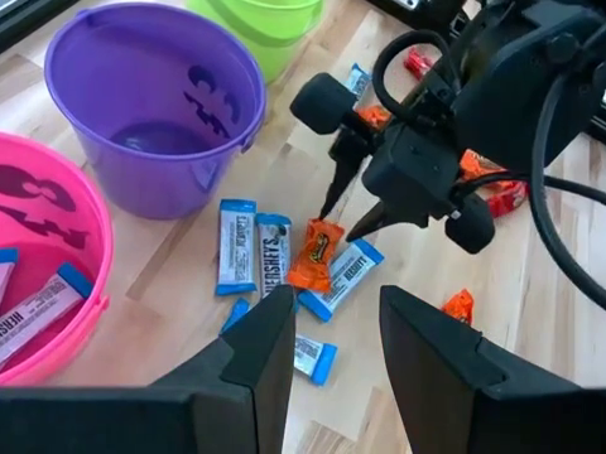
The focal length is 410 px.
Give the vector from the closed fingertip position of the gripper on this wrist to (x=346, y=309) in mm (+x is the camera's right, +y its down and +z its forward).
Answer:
(30, 56, 267)

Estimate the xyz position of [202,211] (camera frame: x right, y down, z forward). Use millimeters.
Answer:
(-92, -14, 375)

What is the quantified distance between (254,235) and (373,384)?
0.552 feet

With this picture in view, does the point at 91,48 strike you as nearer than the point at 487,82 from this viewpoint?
No

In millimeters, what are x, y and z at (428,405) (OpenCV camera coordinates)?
(23, 33, 74)

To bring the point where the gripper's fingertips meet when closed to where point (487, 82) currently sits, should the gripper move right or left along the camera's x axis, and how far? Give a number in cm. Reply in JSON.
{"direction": "right", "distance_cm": 8.2}

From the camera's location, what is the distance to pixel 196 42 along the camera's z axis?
0.337m

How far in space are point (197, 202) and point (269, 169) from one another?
0.096 m

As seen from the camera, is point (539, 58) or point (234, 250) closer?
point (539, 58)

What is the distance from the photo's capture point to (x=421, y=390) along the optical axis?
78 millimetres

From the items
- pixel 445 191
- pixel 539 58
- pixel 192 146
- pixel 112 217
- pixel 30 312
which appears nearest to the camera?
pixel 539 58

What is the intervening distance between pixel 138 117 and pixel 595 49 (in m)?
0.352

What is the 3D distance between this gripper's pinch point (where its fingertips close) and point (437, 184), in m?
0.170

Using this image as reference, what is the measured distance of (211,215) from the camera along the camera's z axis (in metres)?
0.376

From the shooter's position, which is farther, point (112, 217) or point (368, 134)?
point (112, 217)

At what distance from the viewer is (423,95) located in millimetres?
274

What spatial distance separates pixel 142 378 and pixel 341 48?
461mm

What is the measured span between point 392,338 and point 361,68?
506 mm

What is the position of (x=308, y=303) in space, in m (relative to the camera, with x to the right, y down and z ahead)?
(0.005, 0.067, 0.359)

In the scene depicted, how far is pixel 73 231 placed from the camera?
0.291 meters

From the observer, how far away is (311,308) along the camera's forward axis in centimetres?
35.8

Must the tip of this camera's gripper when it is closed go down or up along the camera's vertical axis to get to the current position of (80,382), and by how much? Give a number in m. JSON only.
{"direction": "down", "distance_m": 0.090}

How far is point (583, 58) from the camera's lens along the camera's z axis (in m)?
0.188

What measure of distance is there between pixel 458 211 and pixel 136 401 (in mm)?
296

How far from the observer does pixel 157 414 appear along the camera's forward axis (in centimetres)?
3.5

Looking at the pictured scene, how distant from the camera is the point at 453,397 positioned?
0.065m

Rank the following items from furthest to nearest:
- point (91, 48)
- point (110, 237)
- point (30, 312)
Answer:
point (91, 48) > point (30, 312) > point (110, 237)
